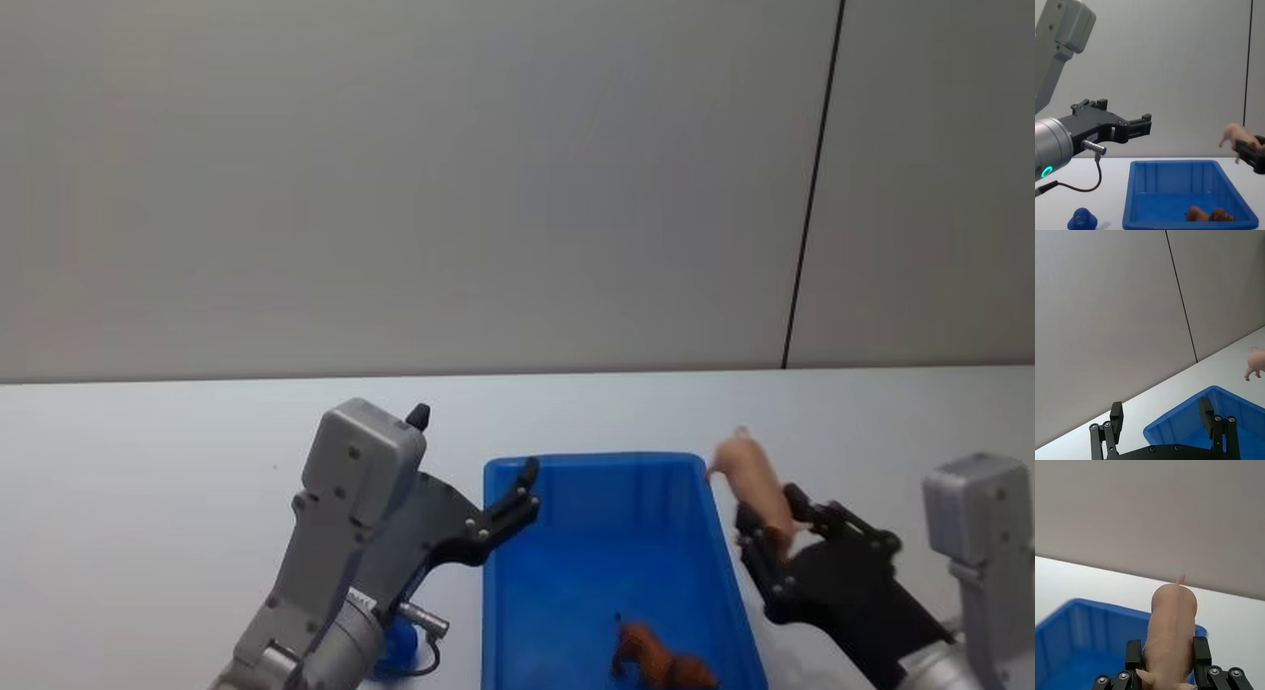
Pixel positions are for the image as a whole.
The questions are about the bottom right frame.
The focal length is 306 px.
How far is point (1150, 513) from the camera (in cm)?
55.7
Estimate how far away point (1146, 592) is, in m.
0.551
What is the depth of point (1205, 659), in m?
0.152
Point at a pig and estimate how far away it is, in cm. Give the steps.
Pixel: (1170, 633)
Edges: (1144, 645), (1190, 647)
Size in pixels = √((1190 − 1144)² + (647 − 645)²) = 46 px
Real size ≈ 2.4 cm
Distance = focal length × real size / size in pixels = 306 × 2.4 / 46 = 16.0 cm
